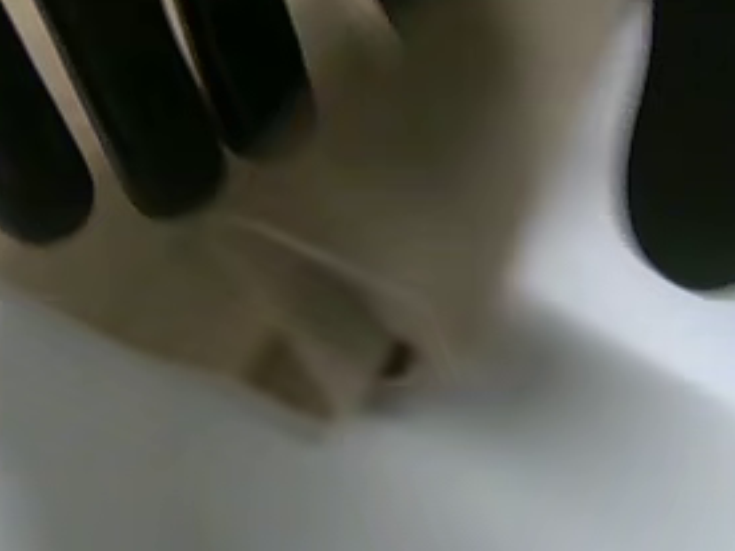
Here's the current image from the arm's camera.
What's the z-distance of the point at (475,501) from the camera in millimeters? Reply in plain English.
Answer: That's 185 mm.
Measure the straight-line distance from the point at (725,504) to the point at (648,507). (Unit: millimeters) Reply in plain English.
Answer: It comes to 13 mm.
Quick sanity check: the point at (70,539) more than 84 mm out from the camera?
Answer: yes
Checking: how far is the point at (720,355) from my camera right now in millimeters? Reply in plain English.
Answer: Roughly 198 mm.
If you measured straight from the point at (70,539) to the point at (475,501) with a ruler, what would you get in millimeters? Reply in plain English.
Answer: approx 72 mm
How long would a straight line from the point at (699,507) to the point at (720,355) be in millimeters? Reply in plain English.
Answer: I'd say 31 mm.
Can you tell if the point at (448,549) is more than 80 mm away from the camera?
Answer: yes
